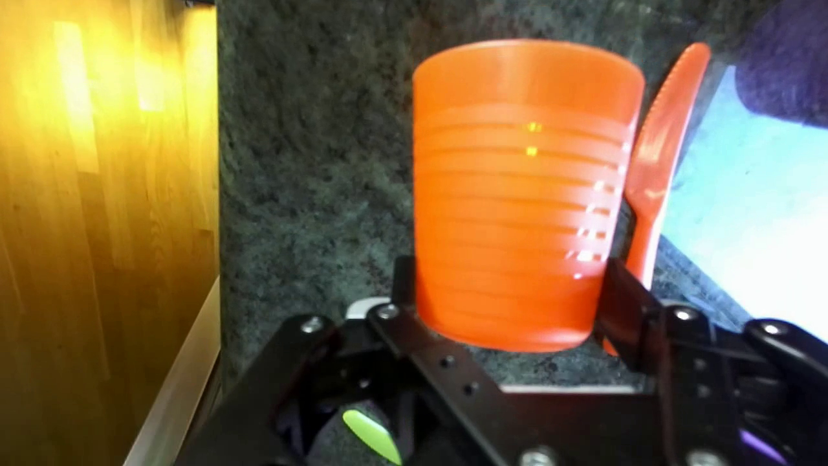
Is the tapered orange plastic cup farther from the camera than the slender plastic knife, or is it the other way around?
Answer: slender plastic knife
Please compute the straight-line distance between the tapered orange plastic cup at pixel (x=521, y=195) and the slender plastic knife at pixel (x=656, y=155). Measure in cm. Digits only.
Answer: 13.0
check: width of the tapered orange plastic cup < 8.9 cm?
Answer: Yes
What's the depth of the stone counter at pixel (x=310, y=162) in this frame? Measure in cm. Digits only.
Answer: 21.4
